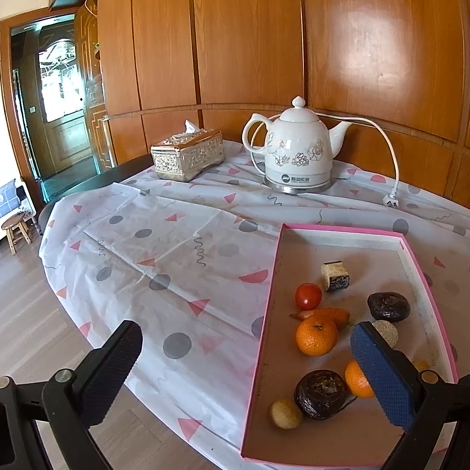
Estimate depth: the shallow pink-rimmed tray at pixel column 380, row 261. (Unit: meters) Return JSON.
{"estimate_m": 0.320}
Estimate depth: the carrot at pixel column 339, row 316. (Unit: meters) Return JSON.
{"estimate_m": 0.231}
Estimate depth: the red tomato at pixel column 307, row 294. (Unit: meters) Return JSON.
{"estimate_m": 0.256}
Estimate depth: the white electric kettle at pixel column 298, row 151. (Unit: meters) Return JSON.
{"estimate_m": 0.454}
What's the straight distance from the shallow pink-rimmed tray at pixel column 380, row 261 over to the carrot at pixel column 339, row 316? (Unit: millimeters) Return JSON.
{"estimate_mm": 141}
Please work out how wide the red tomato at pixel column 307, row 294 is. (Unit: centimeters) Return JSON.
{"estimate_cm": 2.9}
